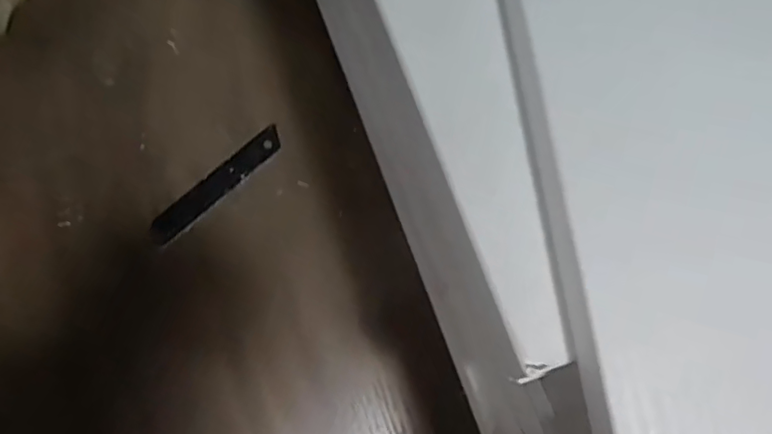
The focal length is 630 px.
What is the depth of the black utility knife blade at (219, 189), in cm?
37.5
